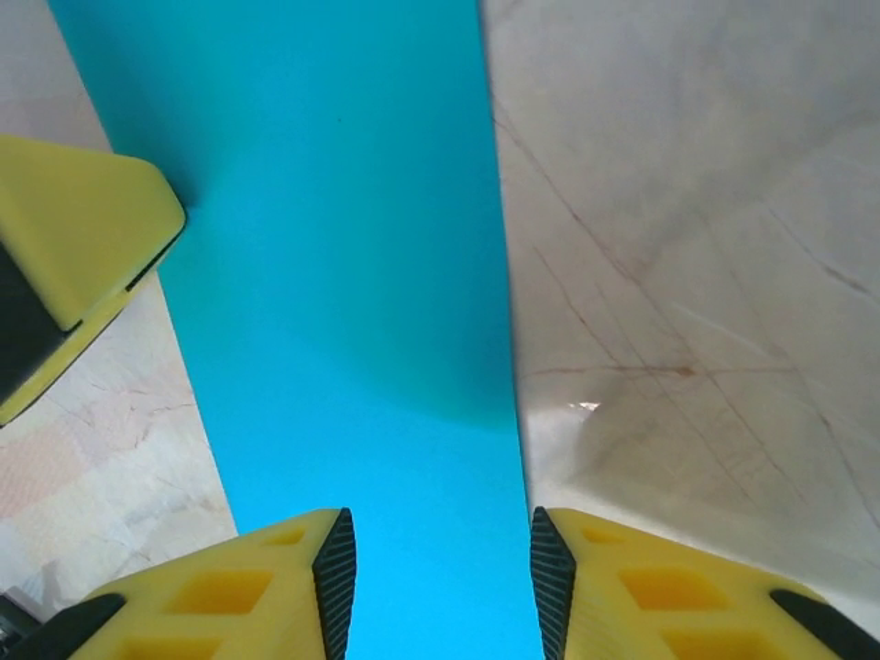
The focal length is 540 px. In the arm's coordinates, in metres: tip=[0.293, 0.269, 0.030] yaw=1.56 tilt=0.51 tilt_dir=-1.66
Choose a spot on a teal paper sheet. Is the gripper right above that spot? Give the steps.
Teal paper sheet: pixel (319, 131)
Spot straight below the gripper: (491, 468)
Gap right in the image ≈ -0.035 m
Gap up in the image ≈ 0.064 m
Image right, in the arm's axes = (cos(yaw), sin(yaw)) = (cos(1.56), sin(1.56)) = (0.011, 1.000)
Image up, in the arm's axes = (-sin(yaw), cos(yaw)) = (-1.000, 0.011)
Move = gap right · image right + gap up · image up = -0.035 · (0.011, 1.000) + 0.064 · (-1.000, 0.011) = (-0.064, -0.034) m
Target = tip + move = (0.293, 0.269) + (-0.064, -0.034) = (0.229, 0.235) m
Length of the move = √((-0.064)² + (-0.034)²) = 0.072 m
Lined up (within 0.02 m)? 0.072 ≥ 0.02, so no
